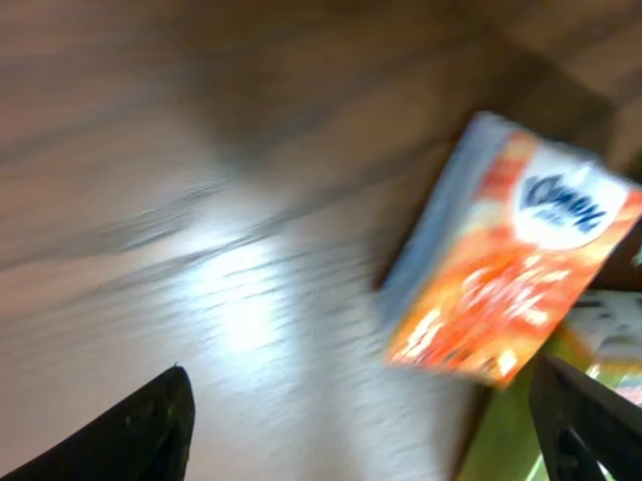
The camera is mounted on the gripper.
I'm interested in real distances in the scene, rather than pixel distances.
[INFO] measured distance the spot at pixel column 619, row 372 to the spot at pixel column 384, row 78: 0.112 m
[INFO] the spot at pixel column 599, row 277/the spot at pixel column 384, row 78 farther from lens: the spot at pixel column 599, row 277
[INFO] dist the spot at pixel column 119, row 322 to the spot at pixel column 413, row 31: 0.138 m
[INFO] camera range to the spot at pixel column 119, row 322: 0.160 m
